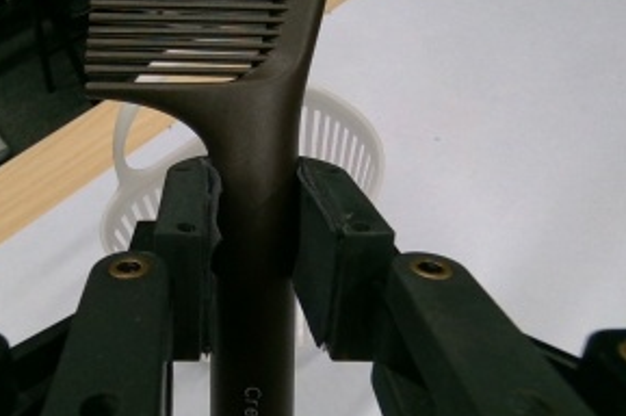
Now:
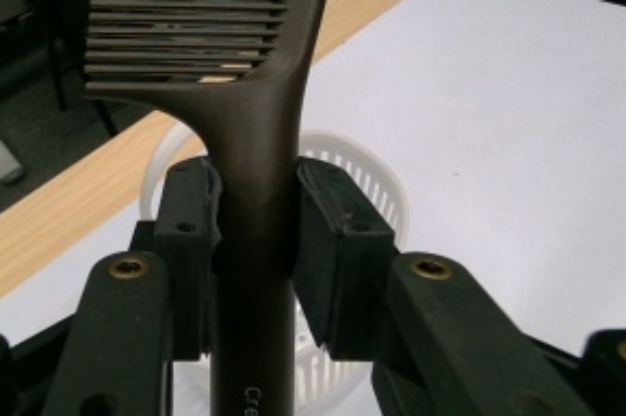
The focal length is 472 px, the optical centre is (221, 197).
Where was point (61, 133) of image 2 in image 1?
[49, 114]
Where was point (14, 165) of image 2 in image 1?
[0, 146]
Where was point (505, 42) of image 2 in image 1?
[490, 13]
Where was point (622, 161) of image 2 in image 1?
[600, 128]
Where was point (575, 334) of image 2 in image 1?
[547, 292]
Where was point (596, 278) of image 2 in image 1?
[570, 239]
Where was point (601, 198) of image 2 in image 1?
[578, 163]
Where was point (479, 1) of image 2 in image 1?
out of view
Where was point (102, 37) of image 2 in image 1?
on the gripper
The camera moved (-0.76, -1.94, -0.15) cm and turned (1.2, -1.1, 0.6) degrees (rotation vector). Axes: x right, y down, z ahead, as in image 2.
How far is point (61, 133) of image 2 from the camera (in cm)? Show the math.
Same point in image 1: (49, 114)
Lens distortion: small
With the camera's turn undone = (49, 114) rotated by (-1.2, 1.1, -0.6) degrees = (59, 126)
Parallax in y = 126 - 133 = -7 px, too small to triangulate
Estimated depth ≈ 149.7 cm
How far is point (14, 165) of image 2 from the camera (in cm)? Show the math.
Same point in image 1: (0, 146)
Lens distortion: small
With the camera's turn undone = (0, 146) rotated by (-1.2, 1.1, -0.6) degrees = (11, 159)
Parallax in y = 159 - 165 = -6 px, too small to triangulate
Estimated depth ≈ 137.9 cm
